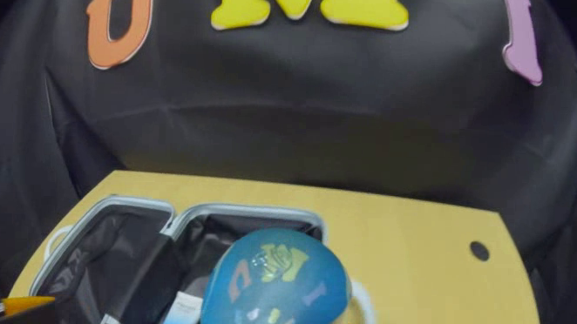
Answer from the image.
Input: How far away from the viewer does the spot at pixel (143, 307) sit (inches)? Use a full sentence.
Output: The photo places the spot at pixel (143, 307) at a depth of 9.9 inches.
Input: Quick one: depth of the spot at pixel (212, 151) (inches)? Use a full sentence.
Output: The spot at pixel (212, 151) has a depth from the camera of 24.9 inches.
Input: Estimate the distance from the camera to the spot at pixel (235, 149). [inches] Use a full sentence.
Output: Measured from the camera, the spot at pixel (235, 149) is 24.3 inches away.
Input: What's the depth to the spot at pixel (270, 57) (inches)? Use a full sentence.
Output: The camera sees the spot at pixel (270, 57) at a depth of 19.8 inches.
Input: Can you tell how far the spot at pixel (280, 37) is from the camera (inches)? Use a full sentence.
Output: Looking through the camera, the spot at pixel (280, 37) is about 18.7 inches away.
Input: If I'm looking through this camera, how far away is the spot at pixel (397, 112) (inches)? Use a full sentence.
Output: The camera is separated from the spot at pixel (397, 112) by 18.8 inches.
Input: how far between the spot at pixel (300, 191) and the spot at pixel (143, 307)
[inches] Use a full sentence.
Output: The vector from the spot at pixel (300, 191) to the spot at pixel (143, 307) has a length of 15.4 inches.
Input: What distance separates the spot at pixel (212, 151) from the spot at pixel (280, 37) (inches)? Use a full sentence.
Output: The real-world distance between the spot at pixel (212, 151) and the spot at pixel (280, 37) is approximately 13.1 inches.
